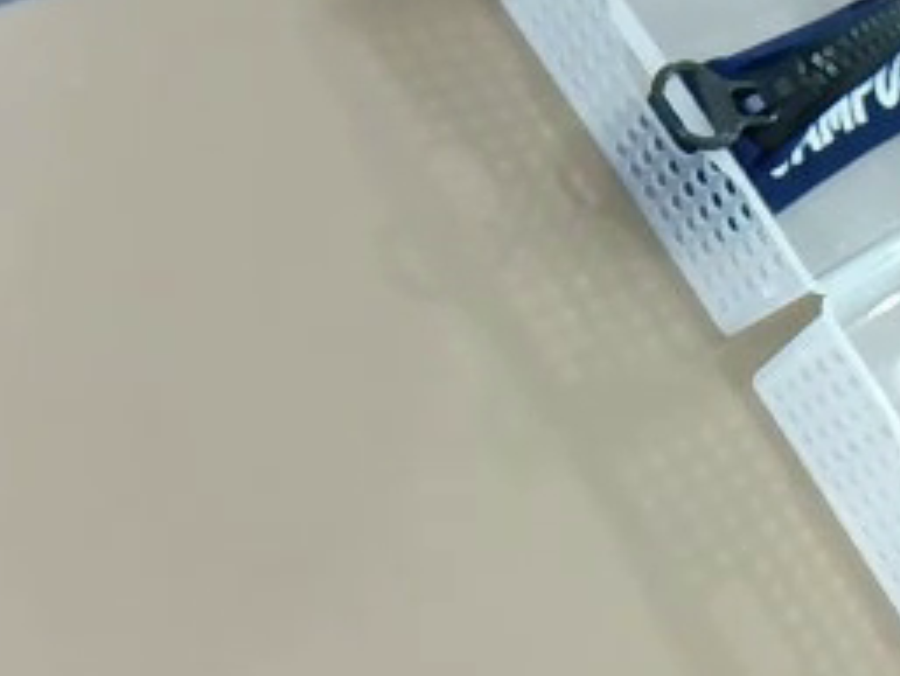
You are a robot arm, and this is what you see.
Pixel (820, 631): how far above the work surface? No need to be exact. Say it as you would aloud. zero centimetres
